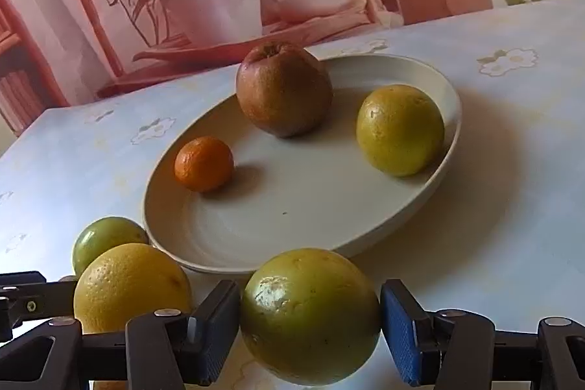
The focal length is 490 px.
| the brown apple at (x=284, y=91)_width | 64 millimeters |
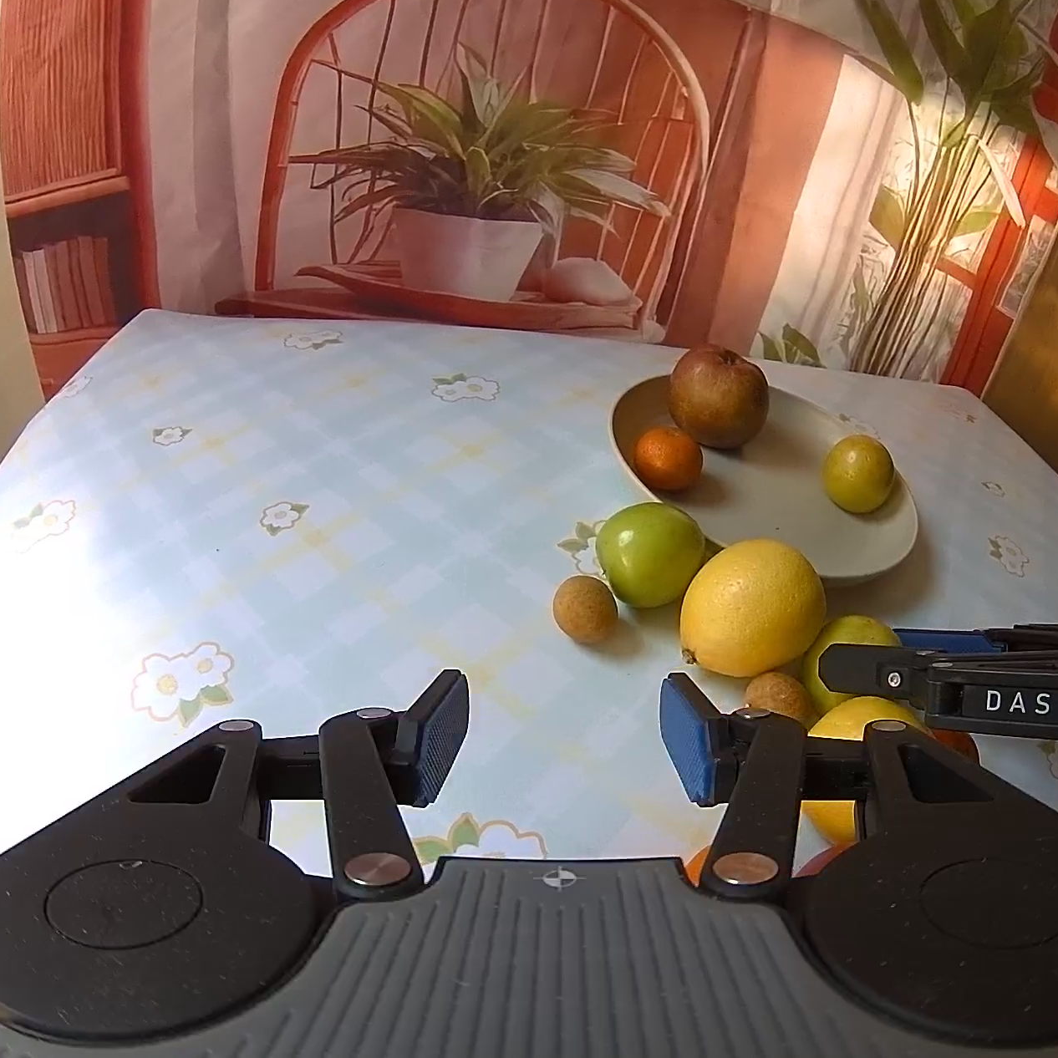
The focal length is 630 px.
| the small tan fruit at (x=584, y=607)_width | 29 millimeters |
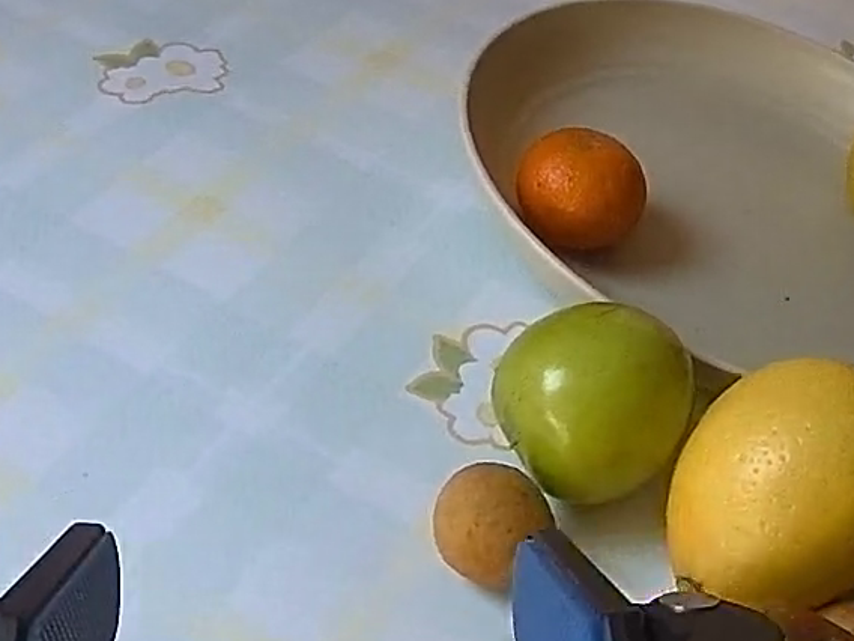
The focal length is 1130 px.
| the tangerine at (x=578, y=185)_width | 39 millimeters |
